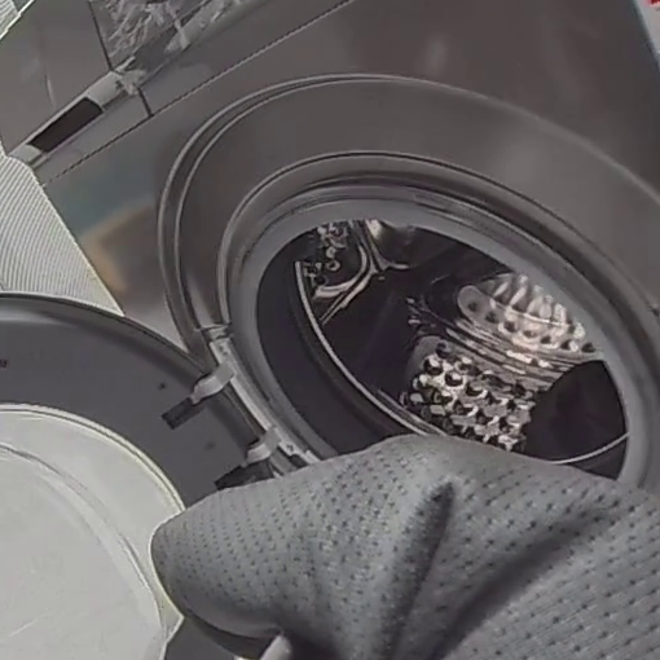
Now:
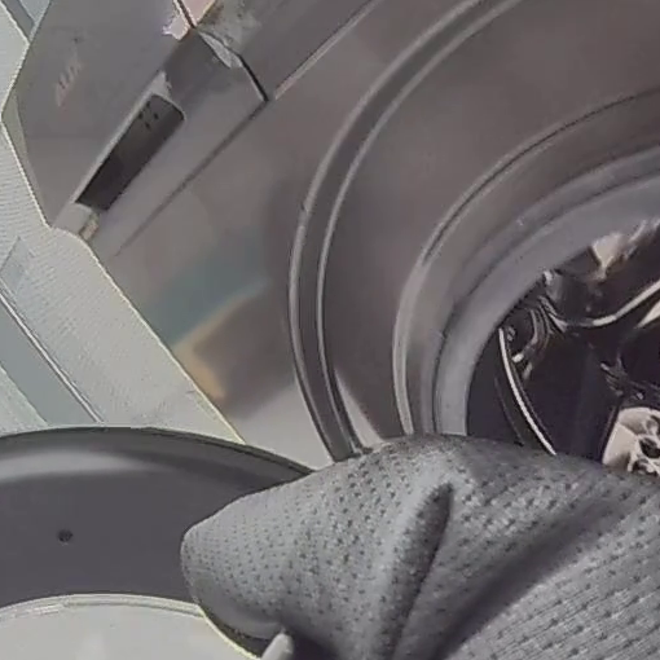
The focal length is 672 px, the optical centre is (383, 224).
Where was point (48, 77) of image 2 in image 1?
[16, 61]
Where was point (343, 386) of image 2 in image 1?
[190, 282]
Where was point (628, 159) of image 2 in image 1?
[333, 188]
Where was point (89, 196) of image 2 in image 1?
[38, 141]
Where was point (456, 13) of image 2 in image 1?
[250, 98]
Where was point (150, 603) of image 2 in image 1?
[51, 411]
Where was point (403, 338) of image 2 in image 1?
[223, 261]
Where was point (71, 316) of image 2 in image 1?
out of view
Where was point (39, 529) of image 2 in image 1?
out of view
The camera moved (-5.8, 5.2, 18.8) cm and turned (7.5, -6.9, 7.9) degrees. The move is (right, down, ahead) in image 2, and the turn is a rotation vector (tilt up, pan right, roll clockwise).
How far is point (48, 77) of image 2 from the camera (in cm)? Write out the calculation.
Match in image 1: (16, 61)
Lens distortion: too large to triangulate
Depth by eye: about 33.0 cm
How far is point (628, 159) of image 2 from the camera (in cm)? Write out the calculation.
Match in image 1: (333, 188)
Lens distortion: too large to triangulate
Depth by eye: about 20.6 cm
